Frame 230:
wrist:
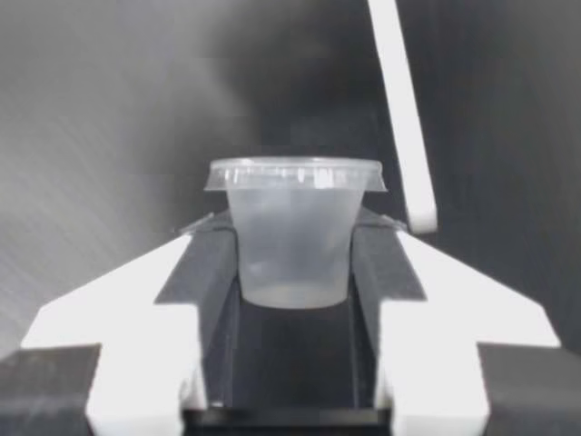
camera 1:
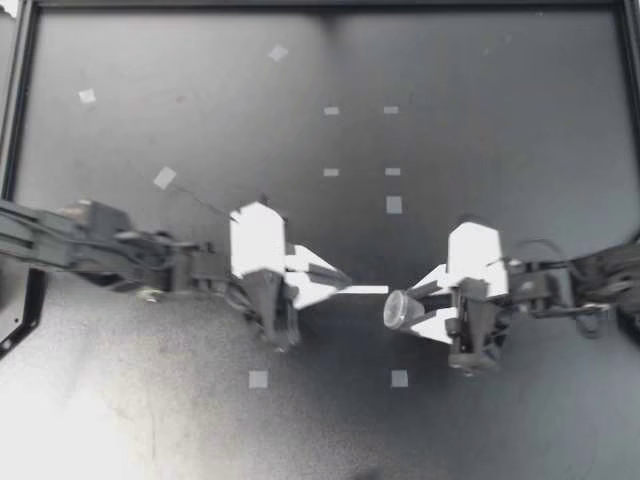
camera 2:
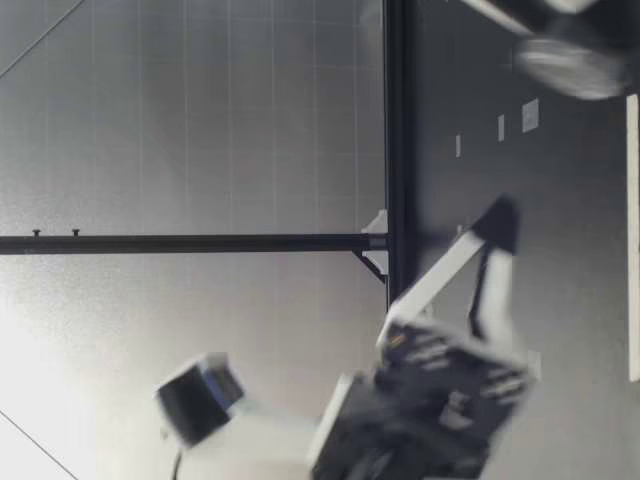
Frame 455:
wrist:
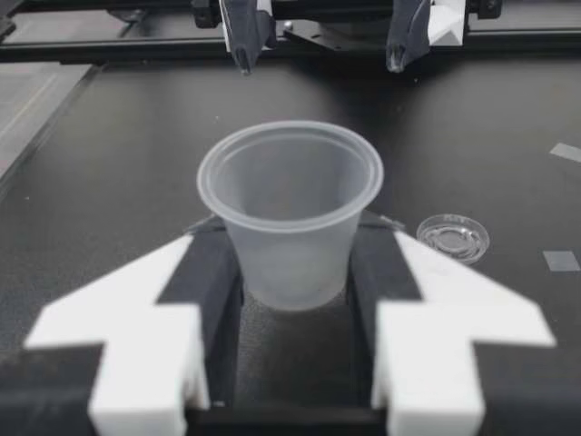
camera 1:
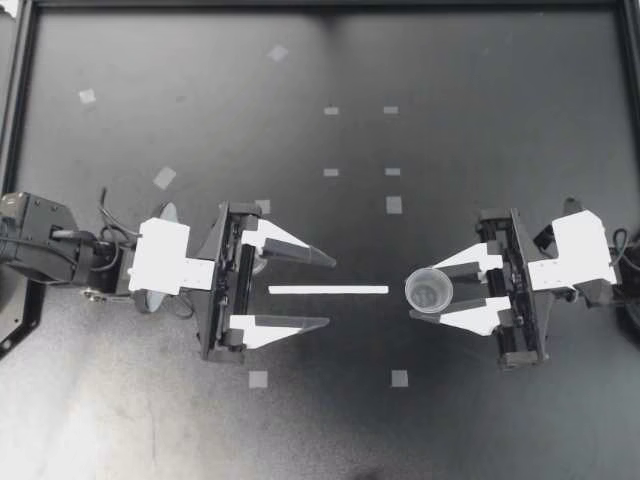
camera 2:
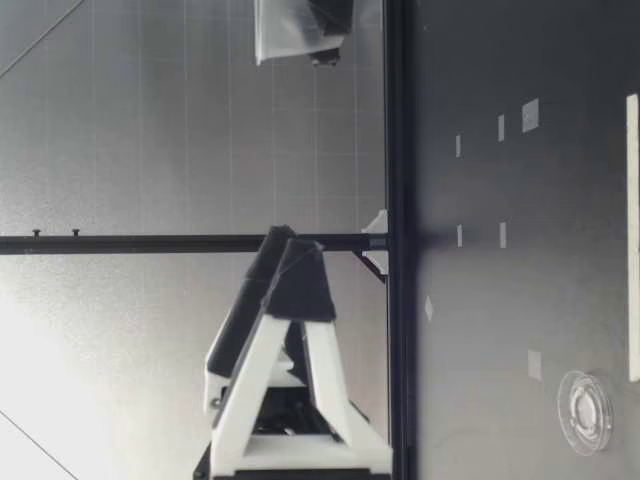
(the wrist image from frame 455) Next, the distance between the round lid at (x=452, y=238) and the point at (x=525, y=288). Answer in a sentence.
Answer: It's about 2.2 inches.
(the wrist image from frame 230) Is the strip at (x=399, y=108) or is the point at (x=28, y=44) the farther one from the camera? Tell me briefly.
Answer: the point at (x=28, y=44)
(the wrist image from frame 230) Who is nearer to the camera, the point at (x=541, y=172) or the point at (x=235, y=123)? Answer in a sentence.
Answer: I'd say the point at (x=541, y=172).
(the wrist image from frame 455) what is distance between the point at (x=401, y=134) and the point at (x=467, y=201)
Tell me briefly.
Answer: About 3.8 inches apart.
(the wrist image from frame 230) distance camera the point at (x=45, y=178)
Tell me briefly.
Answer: Roughly 9.1 inches.
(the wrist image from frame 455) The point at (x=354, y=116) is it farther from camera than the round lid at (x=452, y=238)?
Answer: yes
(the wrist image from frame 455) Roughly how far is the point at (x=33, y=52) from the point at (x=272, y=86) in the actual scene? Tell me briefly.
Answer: About 11.6 inches.
